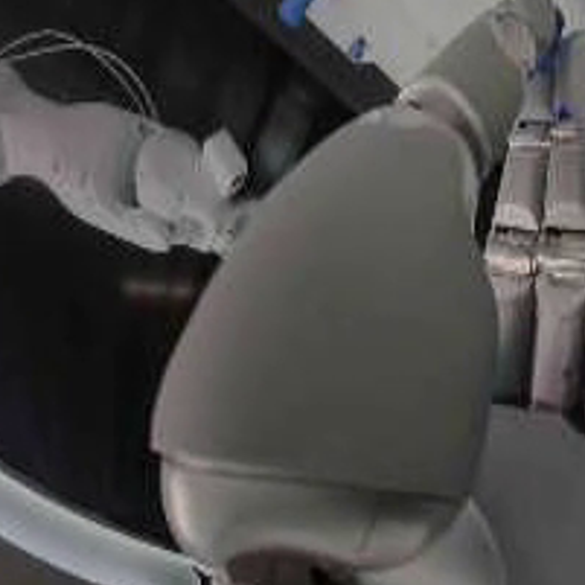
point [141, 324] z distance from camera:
147.7 cm
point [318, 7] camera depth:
30.2 cm
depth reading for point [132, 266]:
137.2 cm
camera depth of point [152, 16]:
76.1 cm
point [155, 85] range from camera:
87.4 cm
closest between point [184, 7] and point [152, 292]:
point [184, 7]
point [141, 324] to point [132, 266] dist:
18.9 cm
